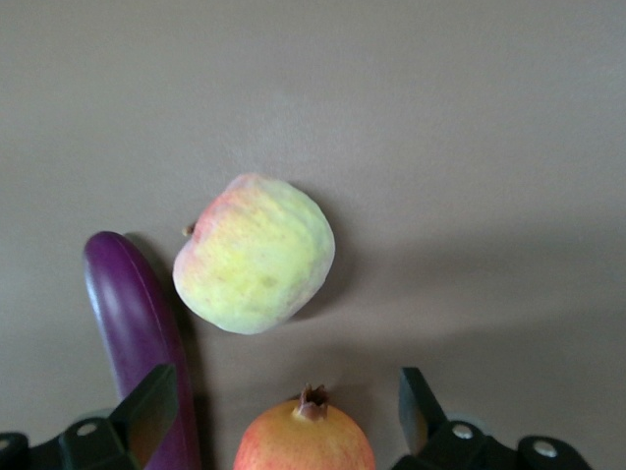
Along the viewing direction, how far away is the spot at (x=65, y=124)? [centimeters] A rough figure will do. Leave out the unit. 25
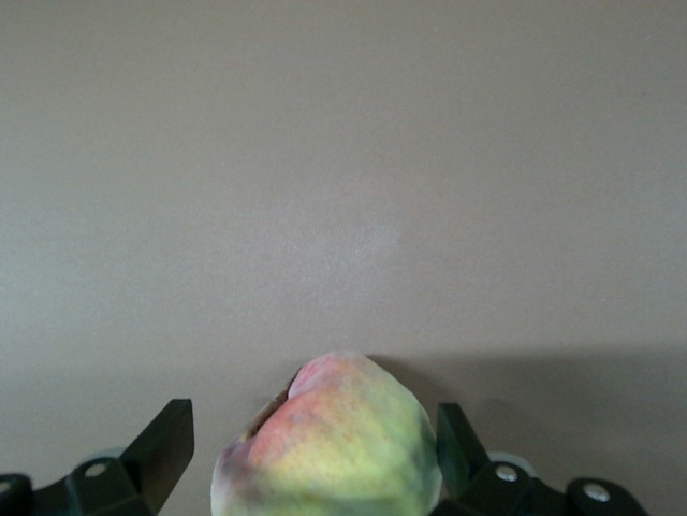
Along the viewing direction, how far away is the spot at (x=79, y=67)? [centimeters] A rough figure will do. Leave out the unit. 24
